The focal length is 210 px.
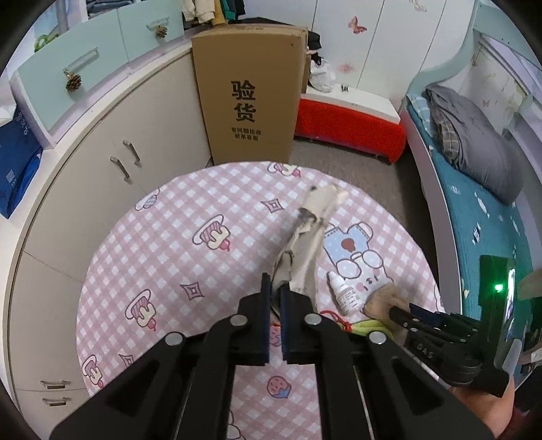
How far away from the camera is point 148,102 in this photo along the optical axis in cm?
51.3

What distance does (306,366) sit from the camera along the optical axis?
7.93 inches

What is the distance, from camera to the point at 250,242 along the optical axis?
27.2 cm

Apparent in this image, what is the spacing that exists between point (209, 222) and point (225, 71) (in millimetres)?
745

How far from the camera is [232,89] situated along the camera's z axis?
749 mm

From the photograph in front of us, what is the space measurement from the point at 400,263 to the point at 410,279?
30mm

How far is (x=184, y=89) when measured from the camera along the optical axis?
68.1cm

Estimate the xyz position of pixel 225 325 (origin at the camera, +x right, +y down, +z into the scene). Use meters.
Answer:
(-0.018, 0.038, 0.072)

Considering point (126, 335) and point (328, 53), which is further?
point (328, 53)

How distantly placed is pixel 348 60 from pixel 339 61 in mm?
66

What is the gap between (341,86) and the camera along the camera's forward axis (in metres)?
1.169

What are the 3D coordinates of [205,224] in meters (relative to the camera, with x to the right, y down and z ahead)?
(-0.094, -0.003, 0.282)

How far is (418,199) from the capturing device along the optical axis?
4.024 feet

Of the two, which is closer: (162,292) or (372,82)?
(162,292)

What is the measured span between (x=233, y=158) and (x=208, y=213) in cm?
93.3

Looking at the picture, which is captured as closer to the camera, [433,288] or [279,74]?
[433,288]

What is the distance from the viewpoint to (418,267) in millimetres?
260
